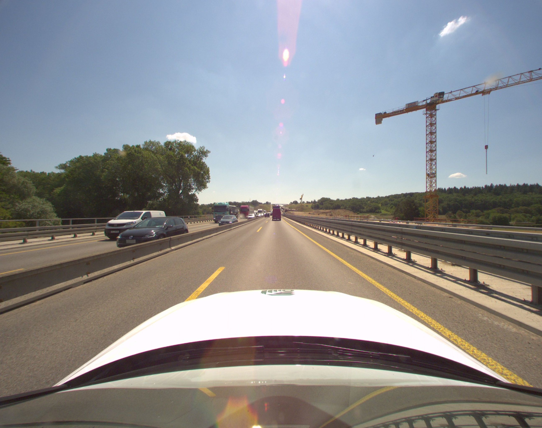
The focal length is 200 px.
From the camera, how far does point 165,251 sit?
8.02 m

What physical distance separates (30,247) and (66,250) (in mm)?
3093

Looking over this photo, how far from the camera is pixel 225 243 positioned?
10.6m

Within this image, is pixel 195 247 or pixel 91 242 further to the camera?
pixel 91 242

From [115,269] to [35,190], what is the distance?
209ft

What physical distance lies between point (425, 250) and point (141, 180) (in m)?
76.1

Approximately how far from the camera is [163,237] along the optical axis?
9.56 m

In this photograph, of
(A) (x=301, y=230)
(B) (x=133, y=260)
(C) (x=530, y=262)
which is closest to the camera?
(C) (x=530, y=262)

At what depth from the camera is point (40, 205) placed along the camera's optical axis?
140 ft

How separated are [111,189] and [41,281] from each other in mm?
85790

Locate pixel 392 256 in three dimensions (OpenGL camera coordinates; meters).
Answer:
(3.89, -1.42, -6.68)

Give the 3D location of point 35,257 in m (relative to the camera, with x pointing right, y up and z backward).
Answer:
(-9.06, -1.66, -7.67)

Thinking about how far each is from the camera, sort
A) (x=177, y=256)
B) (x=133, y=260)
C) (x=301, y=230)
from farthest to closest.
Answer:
(x=301, y=230), (x=177, y=256), (x=133, y=260)

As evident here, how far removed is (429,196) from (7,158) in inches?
4120

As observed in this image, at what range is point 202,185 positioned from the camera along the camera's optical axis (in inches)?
2145

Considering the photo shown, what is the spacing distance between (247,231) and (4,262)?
42.9ft

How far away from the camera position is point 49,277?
155 inches

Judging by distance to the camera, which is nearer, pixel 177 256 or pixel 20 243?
pixel 177 256

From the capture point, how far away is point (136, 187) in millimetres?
63155

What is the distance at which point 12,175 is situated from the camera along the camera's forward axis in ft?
129

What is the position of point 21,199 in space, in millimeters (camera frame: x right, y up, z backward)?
(-61772, 3159, -49422)

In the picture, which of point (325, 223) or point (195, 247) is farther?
point (325, 223)

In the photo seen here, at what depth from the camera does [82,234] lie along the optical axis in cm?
1501
